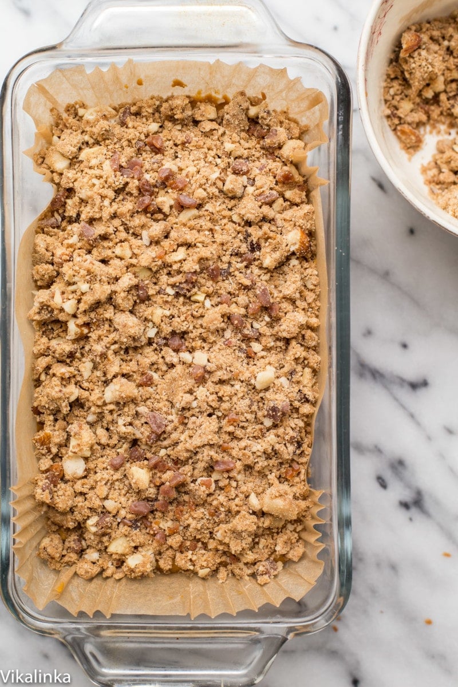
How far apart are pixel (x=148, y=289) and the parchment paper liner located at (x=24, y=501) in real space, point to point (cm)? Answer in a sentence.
They're about 9.5 centimetres apart.
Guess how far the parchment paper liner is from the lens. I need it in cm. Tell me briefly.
Roughly 36.0 centimetres.
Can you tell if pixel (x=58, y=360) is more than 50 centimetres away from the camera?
no
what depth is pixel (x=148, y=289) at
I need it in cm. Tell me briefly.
Approximately 36.2 centimetres.
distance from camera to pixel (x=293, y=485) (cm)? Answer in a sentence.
It's roughly 36.3 centimetres from the lens.
